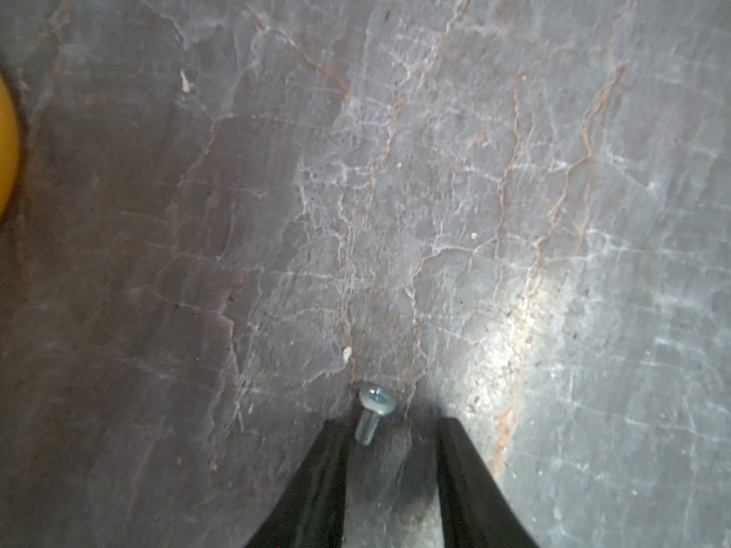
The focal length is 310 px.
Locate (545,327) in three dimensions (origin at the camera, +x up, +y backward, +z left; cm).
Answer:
(-1.6, -9.6, -5.9)

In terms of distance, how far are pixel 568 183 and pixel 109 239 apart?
0.479 feet

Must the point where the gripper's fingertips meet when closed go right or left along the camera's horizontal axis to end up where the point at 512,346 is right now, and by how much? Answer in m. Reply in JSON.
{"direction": "right", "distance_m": 0.041}

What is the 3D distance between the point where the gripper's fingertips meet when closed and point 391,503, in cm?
2.0

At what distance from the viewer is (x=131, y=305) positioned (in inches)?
3.93

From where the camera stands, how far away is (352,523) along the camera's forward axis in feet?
0.323

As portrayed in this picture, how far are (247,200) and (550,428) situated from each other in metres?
0.118

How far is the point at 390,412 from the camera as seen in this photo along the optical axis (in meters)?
0.097

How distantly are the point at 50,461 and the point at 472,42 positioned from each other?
0.179 meters

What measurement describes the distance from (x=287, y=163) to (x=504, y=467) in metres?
0.114

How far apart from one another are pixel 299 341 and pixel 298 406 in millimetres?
19

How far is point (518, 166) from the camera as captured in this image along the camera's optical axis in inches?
3.76

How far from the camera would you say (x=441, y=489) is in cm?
9.1

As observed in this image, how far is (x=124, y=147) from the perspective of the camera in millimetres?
99

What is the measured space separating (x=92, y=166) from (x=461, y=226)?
0.382 ft

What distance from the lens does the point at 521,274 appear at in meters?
0.096

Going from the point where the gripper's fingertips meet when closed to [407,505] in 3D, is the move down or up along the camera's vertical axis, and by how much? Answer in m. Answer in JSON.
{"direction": "down", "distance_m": 0.020}

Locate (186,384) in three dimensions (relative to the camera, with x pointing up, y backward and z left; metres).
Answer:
(-0.032, -0.100, 0.055)

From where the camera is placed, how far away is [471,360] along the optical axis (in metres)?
0.097

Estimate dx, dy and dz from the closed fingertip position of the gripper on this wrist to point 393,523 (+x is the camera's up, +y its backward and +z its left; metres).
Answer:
(-0.026, -0.002, -0.002)

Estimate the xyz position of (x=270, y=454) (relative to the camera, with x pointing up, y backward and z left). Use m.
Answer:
(-0.052, -0.099, 0.029)

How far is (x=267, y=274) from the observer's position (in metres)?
0.098
